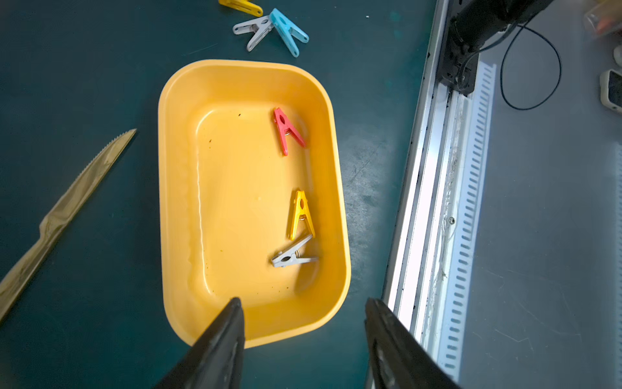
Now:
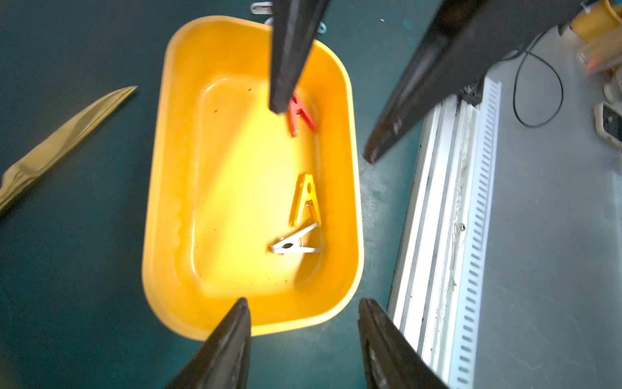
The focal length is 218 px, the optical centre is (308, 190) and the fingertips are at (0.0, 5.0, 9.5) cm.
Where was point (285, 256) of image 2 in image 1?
[284, 267]
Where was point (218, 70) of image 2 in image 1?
[209, 102]
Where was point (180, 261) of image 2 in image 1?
[194, 282]
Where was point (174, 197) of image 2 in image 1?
[182, 227]
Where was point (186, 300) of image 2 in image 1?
[202, 316]
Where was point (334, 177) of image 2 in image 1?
[324, 189]
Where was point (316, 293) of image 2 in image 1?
[313, 298]
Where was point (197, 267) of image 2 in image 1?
[209, 284]
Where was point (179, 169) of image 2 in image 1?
[184, 201]
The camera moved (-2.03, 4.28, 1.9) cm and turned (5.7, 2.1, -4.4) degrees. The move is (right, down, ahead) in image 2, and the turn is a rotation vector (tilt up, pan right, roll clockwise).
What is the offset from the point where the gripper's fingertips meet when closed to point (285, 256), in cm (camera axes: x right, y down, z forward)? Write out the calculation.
Same point in image 1: (284, 267)
Lens distortion: small
With the camera's turn undone = (284, 267) rotated by (-5.7, -2.1, 4.4) degrees = (268, 290)
Disparity in y = 290 - 256 = 34 px
Pixels from centre = 290 - 190 = 100 px
Depth = (focal length × move down - pixels from centre × move ahead) / disparity = (218 × 4.28 - 100 × 1.9) / 34 = (933.04 - 190) / 34 = 743.04 / 34 = 21.9 cm
Right of the camera ≈ -2.3 cm
Down from the camera ≈ 6.2 cm
Offset = (right, down, depth) - fingertips = (-2.3, 6.2, 21.9) - (0.0, 5.0, 9.5) = (-2.3, 1.2, 12.4) cm
Is that point where the fingertips would close? no
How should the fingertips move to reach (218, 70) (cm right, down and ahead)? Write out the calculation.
Same point in image 1: (209, 102)
Lens distortion: small
With the camera's turn undone = (209, 102) rotated by (-5.7, -2.1, 4.4) degrees = (209, 118)
Disparity in y = 118 - 70 = 48 px
Pixels from centre = 118 - 190 = -72 px
Depth = (focal length × move down - pixels from centre × move ahead) / disparity = (218 × 4.28 - (-72) × 1.9) / 48 = (933.04 - (-136.8)) / 48 = 1069.84 / 48 = 22.3 cm
Right of the camera ≈ -9.1 cm
Down from the camera ≈ -11.5 cm
Offset = (right, down, depth) - fingertips = (-9.1, -11.5, 22.3) - (0.0, 5.0, 9.5) = (-9.1, -16.5, 12.8) cm
Is that point where the fingertips would close? no
